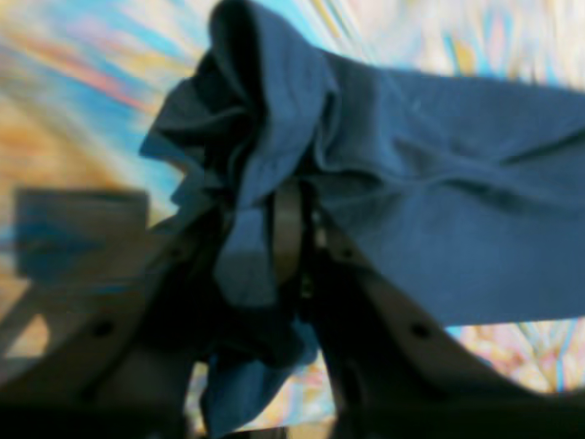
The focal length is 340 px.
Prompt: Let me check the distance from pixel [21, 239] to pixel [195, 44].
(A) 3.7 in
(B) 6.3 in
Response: (A)

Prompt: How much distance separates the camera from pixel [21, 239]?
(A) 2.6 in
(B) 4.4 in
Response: (B)

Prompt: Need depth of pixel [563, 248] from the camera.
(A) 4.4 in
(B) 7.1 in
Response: (B)

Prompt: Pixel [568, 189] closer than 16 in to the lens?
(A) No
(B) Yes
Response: (B)

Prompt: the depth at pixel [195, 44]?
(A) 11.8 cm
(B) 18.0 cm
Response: (A)

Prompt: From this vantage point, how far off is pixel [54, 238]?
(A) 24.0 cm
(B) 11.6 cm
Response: (B)

